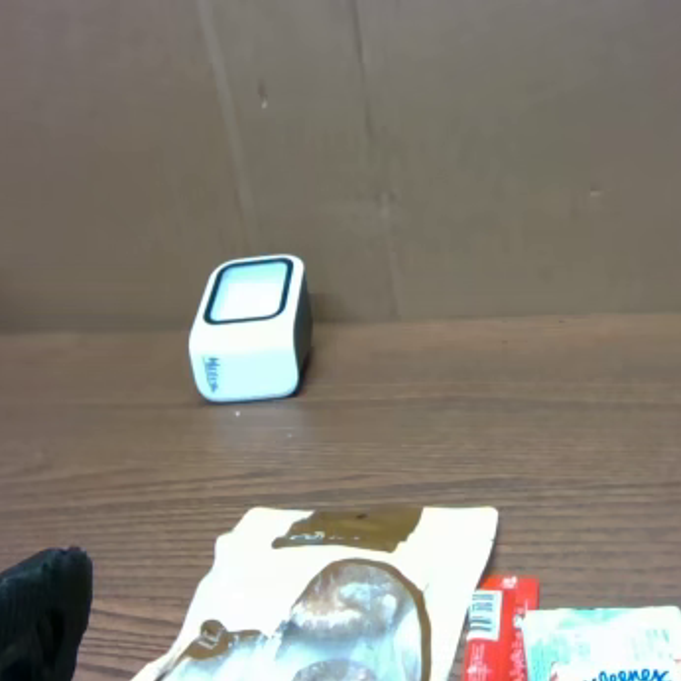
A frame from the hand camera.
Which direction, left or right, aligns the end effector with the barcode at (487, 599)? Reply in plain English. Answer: Relative to the end effector, the barcode at (487, 599) falls on the right.
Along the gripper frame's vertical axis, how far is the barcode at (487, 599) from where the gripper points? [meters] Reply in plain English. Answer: In the gripper frame, the vertical correction needed to align with the barcode at (487, 599) is 0.166 meters down.
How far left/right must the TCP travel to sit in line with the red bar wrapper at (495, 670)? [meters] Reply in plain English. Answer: With respect to the gripper tips, the lateral displacement of the red bar wrapper at (495, 670) is 0.042 meters to the right.
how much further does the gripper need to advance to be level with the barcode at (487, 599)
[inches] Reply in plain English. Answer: Along the tool axis, the barcode at (487, 599) sits beyond the tool tip by 6.3 inches.
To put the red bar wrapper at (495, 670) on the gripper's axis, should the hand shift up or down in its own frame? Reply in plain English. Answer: In gripper coordinates, pointing straight at the red bar wrapper at (495, 670) requires the gripper to move down.
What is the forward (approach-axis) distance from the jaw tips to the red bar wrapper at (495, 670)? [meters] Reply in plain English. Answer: The remaining forward travel before the fingers are even with the red bar wrapper at (495, 670) is 0.120 meters.
